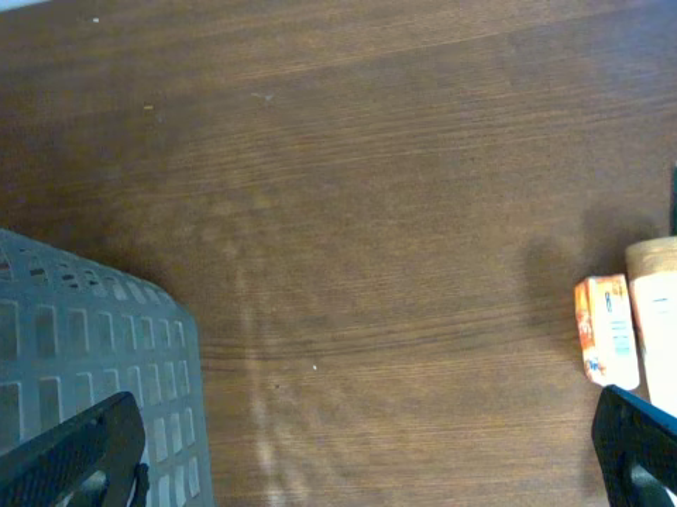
I need to move sideways to line up with the grey plastic basket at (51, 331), and the move is 15.5 centimetres to the left.
Along the tool axis, the grey plastic basket sits beyond the tool tip by 11.1 centimetres.
